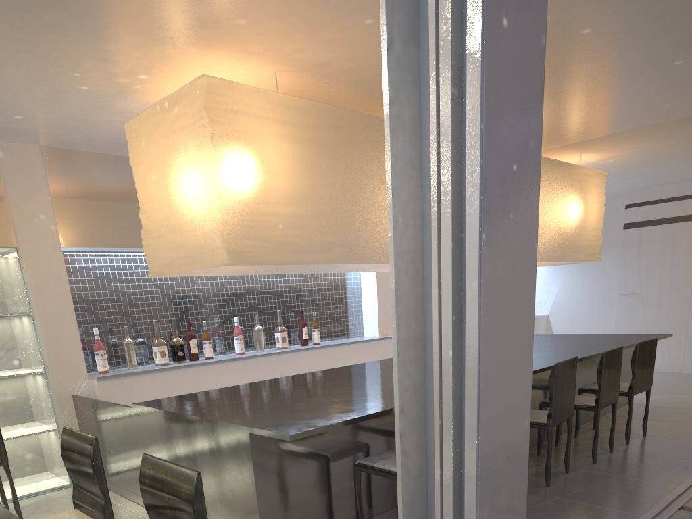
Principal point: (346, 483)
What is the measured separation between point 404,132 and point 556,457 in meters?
1.64

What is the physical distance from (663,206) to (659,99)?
220 cm

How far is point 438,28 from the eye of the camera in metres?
0.69

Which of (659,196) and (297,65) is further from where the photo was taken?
(659,196)

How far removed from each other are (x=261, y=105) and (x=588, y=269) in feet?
11.5

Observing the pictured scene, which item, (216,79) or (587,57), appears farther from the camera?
(587,57)

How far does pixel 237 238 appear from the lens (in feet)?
4.70

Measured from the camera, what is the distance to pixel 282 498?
1.45 m

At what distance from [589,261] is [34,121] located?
2456mm

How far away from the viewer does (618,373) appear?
210 centimetres

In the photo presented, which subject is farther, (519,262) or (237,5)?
(237,5)

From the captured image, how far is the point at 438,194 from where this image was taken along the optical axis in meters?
0.74

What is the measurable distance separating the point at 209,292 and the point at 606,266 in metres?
3.03

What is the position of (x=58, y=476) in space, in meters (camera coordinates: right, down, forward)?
(-1.14, -0.02, 2.19)

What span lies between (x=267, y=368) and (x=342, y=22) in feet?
5.22

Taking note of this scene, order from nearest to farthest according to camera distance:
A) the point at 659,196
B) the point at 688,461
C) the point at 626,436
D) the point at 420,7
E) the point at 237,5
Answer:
the point at 420,7, the point at 237,5, the point at 688,461, the point at 626,436, the point at 659,196

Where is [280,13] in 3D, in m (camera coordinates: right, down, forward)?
(-0.14, -0.99, 1.17)

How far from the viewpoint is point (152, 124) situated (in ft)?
4.89

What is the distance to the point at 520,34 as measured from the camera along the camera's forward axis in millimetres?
691

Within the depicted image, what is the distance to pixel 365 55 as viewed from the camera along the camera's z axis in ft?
4.59

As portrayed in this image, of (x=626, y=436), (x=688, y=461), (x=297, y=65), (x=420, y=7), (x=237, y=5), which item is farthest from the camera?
(x=626, y=436)

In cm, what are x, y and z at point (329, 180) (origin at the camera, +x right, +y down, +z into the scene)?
(-5, -87, 160)

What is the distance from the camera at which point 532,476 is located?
6.55ft
